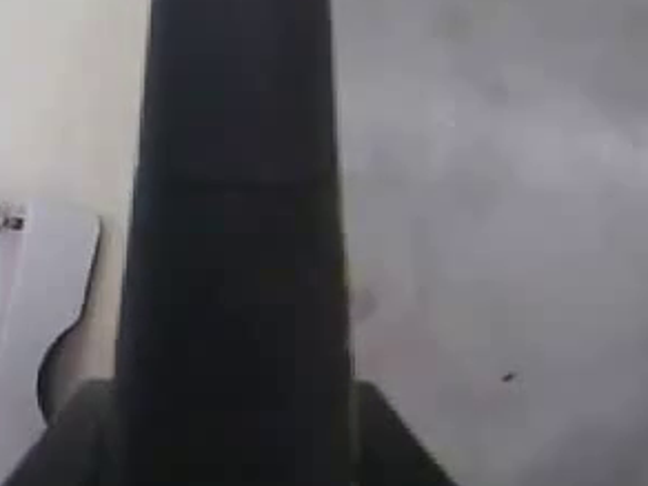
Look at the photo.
| depth at the surface at (262, 187) | 3.6 inches |
| the surface at (529, 340) camera depth | 6.6 inches |
| camera depth of the surface at (25, 254) | 10.3 inches |
